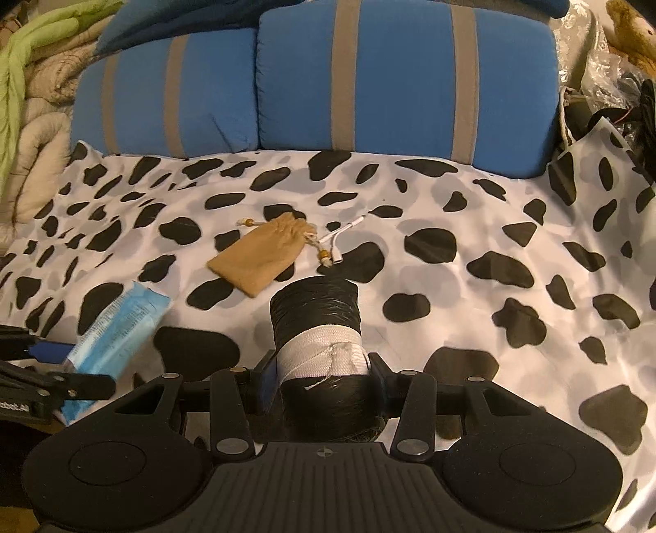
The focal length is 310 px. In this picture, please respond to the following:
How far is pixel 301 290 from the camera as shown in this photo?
145 millimetres

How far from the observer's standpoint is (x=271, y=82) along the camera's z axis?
49.3 centimetres

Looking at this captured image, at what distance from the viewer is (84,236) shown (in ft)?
1.553

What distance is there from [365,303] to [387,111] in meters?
0.358

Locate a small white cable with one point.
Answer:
(337, 257)

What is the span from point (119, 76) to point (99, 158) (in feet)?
0.745

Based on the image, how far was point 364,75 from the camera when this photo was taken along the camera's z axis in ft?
1.436

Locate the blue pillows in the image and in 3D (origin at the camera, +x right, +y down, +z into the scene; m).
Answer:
(402, 78), at (0.132, -0.351, 0.423)

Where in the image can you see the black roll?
[315, 323]

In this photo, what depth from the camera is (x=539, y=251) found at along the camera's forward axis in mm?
336

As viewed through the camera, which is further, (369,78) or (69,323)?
(369,78)

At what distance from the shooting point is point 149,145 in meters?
0.596

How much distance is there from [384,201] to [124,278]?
0.397 metres

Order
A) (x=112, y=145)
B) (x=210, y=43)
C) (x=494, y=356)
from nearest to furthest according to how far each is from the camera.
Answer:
(x=494, y=356) → (x=210, y=43) → (x=112, y=145)

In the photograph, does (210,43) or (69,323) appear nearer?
(69,323)

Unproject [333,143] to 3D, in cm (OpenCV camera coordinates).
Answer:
(1.6, -26.5, 53.1)

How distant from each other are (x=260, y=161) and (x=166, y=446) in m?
0.571

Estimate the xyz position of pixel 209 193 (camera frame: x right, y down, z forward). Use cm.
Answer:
(-19.3, -15.4, 47.7)

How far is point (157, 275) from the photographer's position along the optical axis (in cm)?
36.5

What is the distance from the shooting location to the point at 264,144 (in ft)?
1.936
